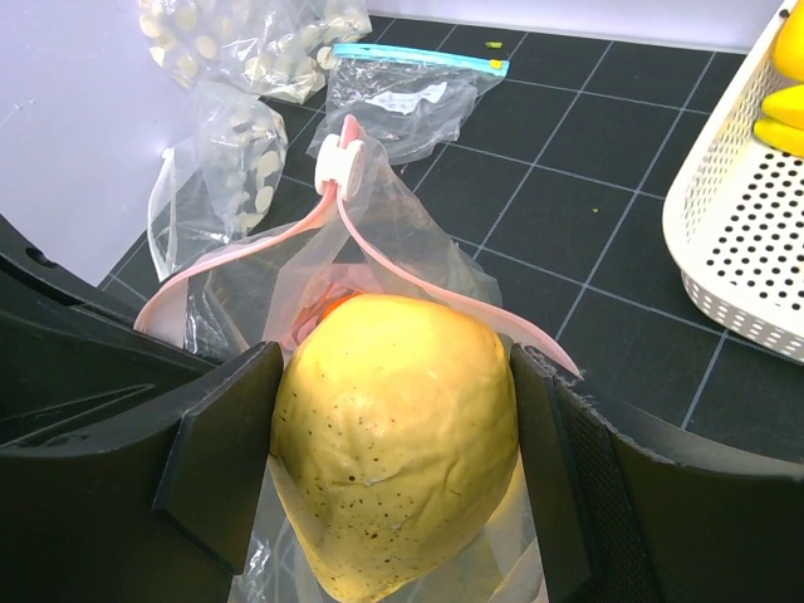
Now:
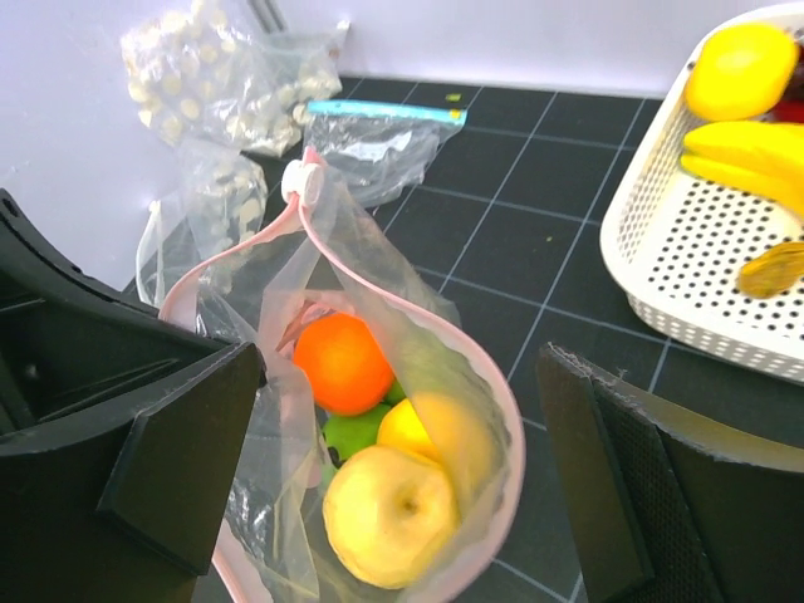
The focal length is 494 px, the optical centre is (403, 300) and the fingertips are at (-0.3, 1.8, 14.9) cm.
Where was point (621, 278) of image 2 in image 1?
[681, 260]
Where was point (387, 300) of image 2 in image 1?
[426, 290]
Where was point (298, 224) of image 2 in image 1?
[335, 216]
